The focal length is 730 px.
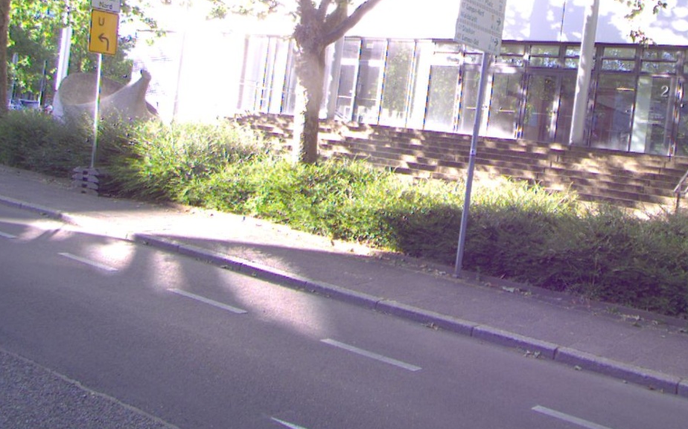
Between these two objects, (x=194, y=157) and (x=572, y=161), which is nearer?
(x=194, y=157)

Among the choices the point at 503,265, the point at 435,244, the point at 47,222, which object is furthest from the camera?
the point at 47,222

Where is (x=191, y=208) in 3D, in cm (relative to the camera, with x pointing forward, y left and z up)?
(1282, 248, 11)

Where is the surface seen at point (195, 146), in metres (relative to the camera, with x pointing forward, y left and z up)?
(13.45, 2.55, 1.17)

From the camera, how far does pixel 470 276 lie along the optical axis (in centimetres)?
927

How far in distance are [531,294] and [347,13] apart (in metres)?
6.79

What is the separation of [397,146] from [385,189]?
29.8 ft

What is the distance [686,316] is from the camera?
7.64 meters

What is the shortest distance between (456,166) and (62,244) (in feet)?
34.1

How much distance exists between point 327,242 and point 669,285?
4.91 meters

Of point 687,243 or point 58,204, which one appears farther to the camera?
point 58,204

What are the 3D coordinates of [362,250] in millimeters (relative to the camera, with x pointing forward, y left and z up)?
(10446, -294, -475)

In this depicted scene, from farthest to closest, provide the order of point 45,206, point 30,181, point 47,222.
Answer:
point 30,181, point 45,206, point 47,222

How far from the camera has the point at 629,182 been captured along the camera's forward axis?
1530cm

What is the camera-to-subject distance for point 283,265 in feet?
30.0

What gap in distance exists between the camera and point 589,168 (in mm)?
16195

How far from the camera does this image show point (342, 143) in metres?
20.6

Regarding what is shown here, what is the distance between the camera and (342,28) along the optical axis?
11.9m

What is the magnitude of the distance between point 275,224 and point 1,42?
34.3ft

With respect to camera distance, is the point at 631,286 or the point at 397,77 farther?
the point at 397,77

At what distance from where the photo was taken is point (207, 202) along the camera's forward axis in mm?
12585

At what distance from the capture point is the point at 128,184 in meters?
13.8

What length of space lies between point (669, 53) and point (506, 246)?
14.0 m
